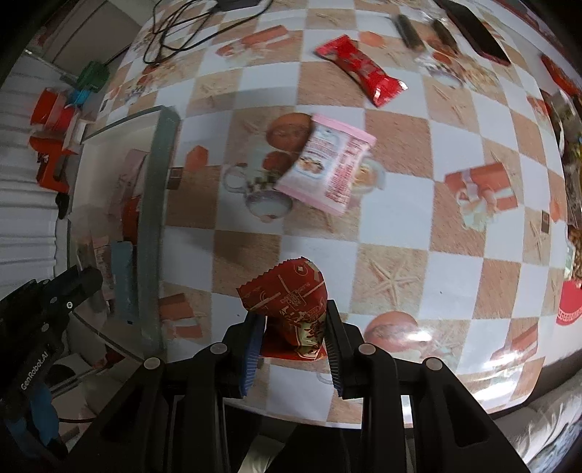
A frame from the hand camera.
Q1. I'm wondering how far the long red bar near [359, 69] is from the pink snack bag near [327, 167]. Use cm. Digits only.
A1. 11.2

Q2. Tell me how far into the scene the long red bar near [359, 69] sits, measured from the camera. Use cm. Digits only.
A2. 15.5

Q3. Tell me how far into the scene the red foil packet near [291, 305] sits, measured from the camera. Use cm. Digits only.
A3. 9.9

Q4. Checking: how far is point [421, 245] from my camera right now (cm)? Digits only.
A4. 17.5

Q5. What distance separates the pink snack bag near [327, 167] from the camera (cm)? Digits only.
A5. 16.7

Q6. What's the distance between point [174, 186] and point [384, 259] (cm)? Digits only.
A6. 22.4

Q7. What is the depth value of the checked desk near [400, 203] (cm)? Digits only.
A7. 17.6

